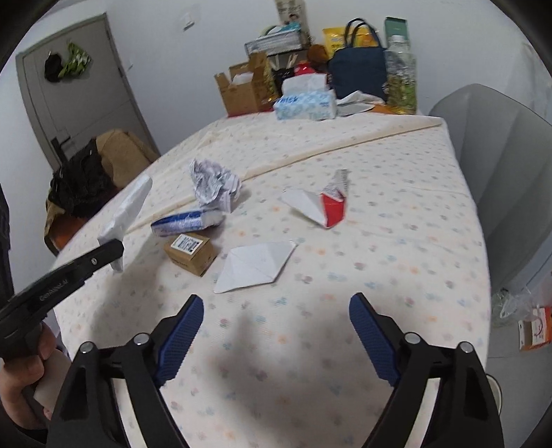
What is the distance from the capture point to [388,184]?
245mm

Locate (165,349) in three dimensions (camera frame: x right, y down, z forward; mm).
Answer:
(-43, 48, 64)

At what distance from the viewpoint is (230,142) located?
428mm

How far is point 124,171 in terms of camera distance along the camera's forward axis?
55.4 cm

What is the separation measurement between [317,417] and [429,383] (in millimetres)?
83

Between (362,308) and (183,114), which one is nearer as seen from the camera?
(362,308)

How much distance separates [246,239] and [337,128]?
0.29 m

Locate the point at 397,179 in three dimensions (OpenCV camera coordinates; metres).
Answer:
(0.162, -0.062, 0.250)

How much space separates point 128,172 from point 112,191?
94 mm

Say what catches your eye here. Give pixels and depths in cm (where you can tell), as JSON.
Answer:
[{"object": "folded white paper", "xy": [256, 267], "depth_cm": 18.0}, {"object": "crumpled printed paper", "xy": [214, 183], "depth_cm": 25.1}, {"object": "grey chair", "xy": [499, 179]}, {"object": "red-and-white folded wrapper", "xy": [322, 207], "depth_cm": 20.5}]

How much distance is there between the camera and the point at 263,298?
0.563 feet

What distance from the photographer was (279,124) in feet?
1.43

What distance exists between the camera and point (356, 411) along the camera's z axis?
92 millimetres

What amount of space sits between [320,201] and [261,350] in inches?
5.63

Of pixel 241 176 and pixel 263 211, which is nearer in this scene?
pixel 263 211

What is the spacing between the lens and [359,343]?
128 mm

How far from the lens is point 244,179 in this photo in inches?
12.36

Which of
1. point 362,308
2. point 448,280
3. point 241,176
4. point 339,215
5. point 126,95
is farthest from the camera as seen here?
point 126,95
